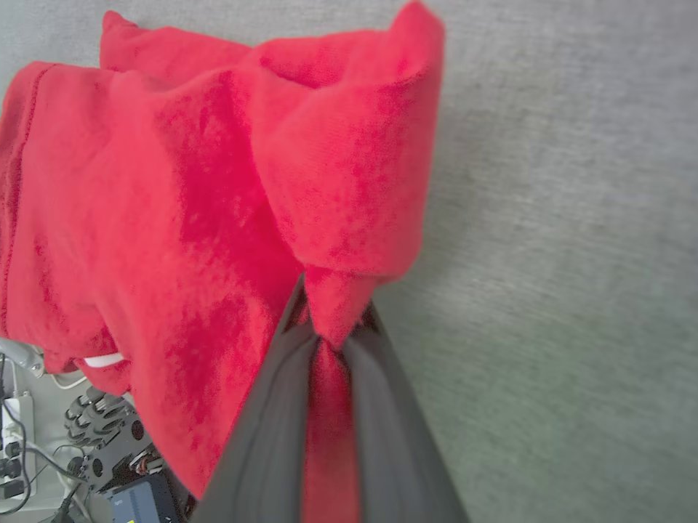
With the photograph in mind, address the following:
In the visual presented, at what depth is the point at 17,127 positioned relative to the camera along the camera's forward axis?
152 mm

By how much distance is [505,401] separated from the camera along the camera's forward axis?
10.7 centimetres

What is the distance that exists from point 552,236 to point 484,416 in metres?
0.057

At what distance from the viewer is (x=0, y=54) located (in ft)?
0.825

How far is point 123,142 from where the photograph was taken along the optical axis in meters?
0.122

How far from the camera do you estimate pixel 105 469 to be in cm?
46.9

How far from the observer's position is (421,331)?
11.6 cm

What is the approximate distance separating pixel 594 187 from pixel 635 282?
1.05 inches

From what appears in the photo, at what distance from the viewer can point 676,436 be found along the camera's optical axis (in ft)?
0.297

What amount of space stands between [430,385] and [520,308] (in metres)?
0.037

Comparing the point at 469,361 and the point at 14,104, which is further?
the point at 14,104

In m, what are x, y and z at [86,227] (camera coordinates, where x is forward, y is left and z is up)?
(0.126, 0.099, 0.013)

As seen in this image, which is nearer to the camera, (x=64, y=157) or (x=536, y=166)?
(x=536, y=166)

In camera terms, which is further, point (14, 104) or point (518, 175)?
point (14, 104)

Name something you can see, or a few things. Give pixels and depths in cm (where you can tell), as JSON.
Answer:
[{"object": "red cloth", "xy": [189, 219]}, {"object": "power strip", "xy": [9, 427], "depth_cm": 78.2}]

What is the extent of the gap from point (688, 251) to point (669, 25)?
0.060m

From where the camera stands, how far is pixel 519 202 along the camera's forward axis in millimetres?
105

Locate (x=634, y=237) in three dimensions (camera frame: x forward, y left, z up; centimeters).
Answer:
(9.4, -7.4, 0.6)
